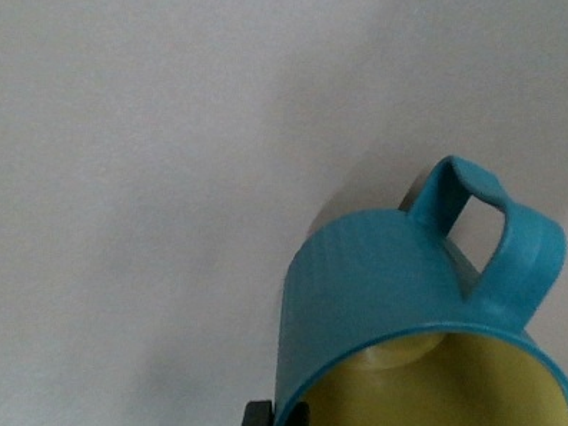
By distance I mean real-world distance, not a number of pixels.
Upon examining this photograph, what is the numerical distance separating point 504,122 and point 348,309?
0.419ft

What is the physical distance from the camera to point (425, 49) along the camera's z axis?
0.212 metres

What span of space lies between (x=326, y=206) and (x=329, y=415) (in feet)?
0.279

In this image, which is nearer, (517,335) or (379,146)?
(517,335)

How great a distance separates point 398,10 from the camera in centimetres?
20.7

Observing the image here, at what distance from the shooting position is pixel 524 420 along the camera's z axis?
6.18 inches

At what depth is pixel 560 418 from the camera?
0.140 m

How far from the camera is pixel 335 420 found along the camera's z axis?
0.185m

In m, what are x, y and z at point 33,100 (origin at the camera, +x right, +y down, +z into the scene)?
(-0.095, -0.043, 0.216)

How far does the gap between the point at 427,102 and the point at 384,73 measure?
21mm

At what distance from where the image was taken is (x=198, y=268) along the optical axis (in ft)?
0.786

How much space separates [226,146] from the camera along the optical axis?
0.735ft

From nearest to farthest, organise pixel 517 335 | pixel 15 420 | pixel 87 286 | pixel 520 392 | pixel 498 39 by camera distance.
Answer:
pixel 517 335 < pixel 520 392 < pixel 498 39 < pixel 87 286 < pixel 15 420

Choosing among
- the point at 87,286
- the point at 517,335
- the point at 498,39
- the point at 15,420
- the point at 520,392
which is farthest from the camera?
the point at 15,420

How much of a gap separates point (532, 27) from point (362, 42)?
2.60 inches

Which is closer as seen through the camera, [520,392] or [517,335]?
[517,335]

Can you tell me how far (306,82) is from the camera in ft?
0.709

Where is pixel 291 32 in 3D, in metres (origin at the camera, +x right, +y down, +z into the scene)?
(0.003, -0.068, 0.210)

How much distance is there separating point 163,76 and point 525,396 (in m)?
0.168

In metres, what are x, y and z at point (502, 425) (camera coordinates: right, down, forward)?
(0.067, 0.065, 0.165)

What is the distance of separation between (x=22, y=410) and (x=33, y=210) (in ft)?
0.333

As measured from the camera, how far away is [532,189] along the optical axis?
230mm

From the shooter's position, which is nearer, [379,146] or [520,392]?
[520,392]
